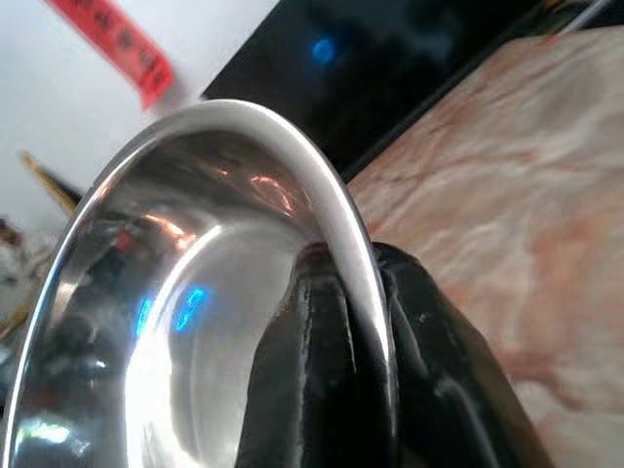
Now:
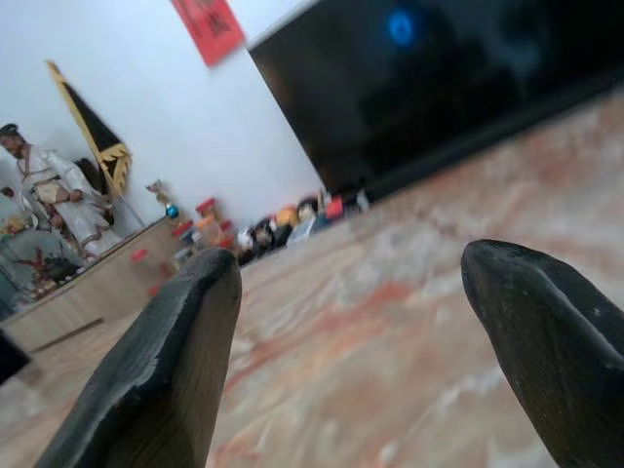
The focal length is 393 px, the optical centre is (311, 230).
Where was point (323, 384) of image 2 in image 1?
hidden
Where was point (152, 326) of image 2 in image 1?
on the gripper
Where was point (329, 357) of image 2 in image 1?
hidden
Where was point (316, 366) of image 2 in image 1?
hidden
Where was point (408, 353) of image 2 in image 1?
hidden
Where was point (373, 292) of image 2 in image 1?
hidden
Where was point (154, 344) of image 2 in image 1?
on the gripper
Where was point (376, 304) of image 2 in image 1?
hidden
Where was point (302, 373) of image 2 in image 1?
hidden
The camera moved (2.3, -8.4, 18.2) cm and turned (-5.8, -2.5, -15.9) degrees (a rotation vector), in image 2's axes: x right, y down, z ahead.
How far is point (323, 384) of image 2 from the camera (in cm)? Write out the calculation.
Same point in image 1: hidden, so can't triangulate
Depth ≈ 37.4 cm
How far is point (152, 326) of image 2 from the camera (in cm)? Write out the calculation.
Same point in image 1: it moves with the camera, so can't triangulate
Depth ≈ 6.7 cm
